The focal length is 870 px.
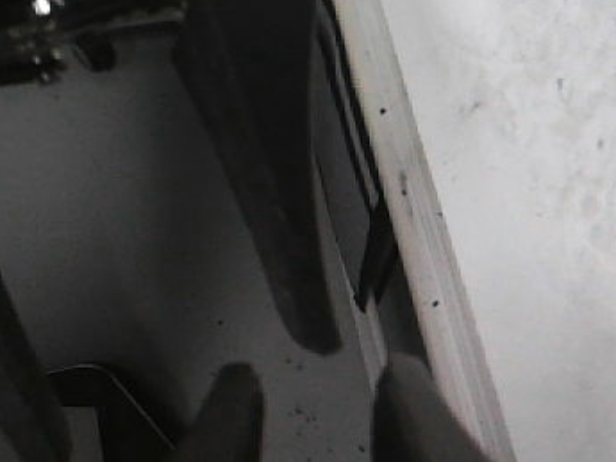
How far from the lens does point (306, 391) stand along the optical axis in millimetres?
1216

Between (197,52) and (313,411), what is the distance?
1097 millimetres

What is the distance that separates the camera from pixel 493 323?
289 millimetres

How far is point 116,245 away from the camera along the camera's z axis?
128.8 cm

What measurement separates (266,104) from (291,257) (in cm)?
2.7

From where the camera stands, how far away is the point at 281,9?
0.146 m

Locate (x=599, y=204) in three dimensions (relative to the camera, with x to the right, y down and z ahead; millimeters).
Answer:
(89, -8, 267)

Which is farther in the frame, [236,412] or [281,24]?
[281,24]

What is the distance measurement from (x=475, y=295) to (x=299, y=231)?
0.157 metres

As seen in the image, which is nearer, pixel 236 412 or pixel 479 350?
pixel 236 412

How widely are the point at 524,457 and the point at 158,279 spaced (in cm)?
103.3

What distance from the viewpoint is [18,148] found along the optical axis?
134.2 cm

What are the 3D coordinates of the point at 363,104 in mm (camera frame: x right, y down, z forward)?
(22, -49, 337)

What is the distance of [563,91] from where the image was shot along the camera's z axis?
0.280m

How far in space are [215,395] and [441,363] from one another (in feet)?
0.658

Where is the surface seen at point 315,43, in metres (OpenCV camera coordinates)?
(0.001, -0.032, 0.149)

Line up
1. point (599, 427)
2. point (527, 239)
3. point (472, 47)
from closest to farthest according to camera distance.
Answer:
point (599, 427)
point (527, 239)
point (472, 47)

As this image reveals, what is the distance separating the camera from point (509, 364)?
0.283 m

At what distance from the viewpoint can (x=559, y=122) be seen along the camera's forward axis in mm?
280

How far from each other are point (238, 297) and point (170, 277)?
10.3 centimetres

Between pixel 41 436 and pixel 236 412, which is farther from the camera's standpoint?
pixel 41 436

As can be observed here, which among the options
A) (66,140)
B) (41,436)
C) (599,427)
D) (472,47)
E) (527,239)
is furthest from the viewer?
(66,140)

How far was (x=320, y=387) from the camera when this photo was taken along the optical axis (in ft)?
3.989
